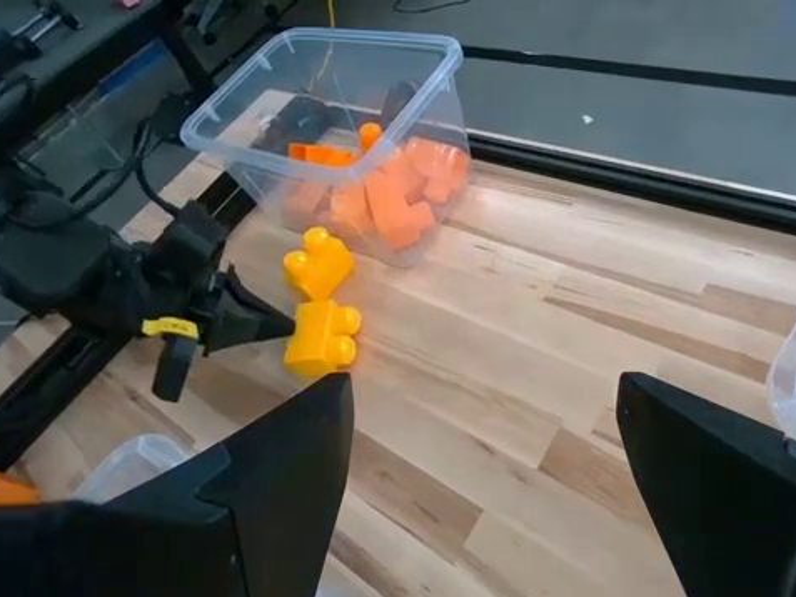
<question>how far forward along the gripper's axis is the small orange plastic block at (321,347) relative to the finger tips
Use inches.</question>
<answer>13.4</answer>
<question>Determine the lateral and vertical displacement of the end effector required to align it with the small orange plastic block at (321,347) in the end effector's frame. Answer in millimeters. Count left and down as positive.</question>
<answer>117, 153</answer>
